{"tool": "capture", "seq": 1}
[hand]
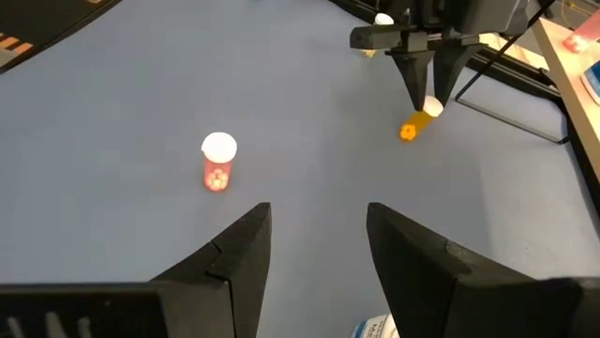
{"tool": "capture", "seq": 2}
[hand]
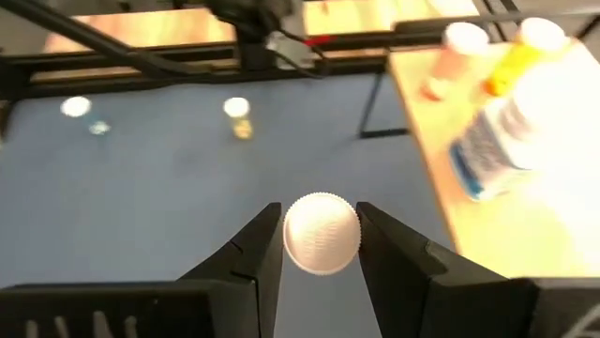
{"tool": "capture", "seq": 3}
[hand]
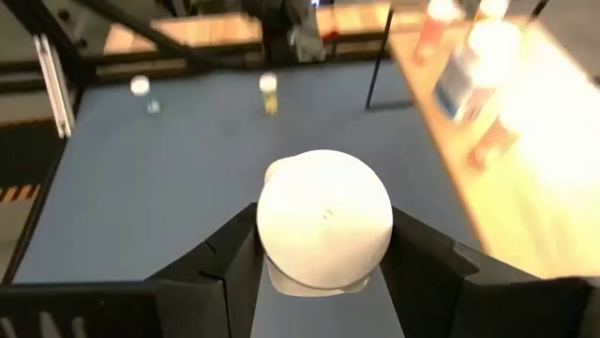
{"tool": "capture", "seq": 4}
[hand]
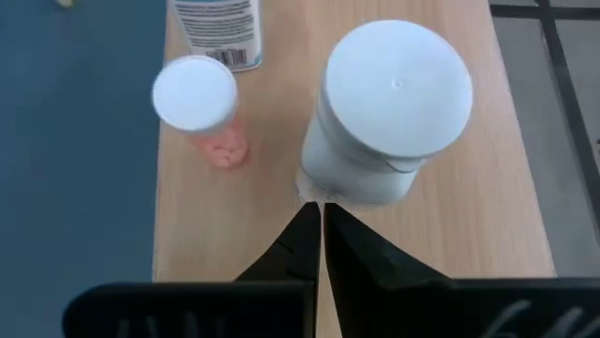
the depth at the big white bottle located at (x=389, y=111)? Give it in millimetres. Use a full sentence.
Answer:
In camera coordinates, the big white bottle located at (x=389, y=111) has a depth of 75 millimeters.
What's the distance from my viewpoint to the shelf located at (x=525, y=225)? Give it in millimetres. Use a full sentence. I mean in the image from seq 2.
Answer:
The shelf located at (x=525, y=225) is at a depth of 215 millimeters.
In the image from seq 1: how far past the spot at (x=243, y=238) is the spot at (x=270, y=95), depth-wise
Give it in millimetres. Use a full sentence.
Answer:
The additional distance from the camera to the spot at (x=270, y=95), beyond the spot at (x=243, y=238), is 309 millimeters.
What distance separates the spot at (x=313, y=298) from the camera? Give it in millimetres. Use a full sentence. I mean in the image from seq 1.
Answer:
The distance between the lens and the spot at (x=313, y=298) is 263 millimeters.
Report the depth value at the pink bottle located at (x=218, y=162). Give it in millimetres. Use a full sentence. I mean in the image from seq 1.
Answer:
From where the picture was taken, the pink bottle located at (x=218, y=162) is about 247 millimeters away.
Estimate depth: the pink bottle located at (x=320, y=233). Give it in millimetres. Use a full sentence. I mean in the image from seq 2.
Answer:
The range from the camera to the pink bottle located at (x=320, y=233) is 98 millimeters.
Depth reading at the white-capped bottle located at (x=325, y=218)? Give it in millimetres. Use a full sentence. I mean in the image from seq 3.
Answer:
Measured from the camera, the white-capped bottle located at (x=325, y=218) is 87 millimeters away.
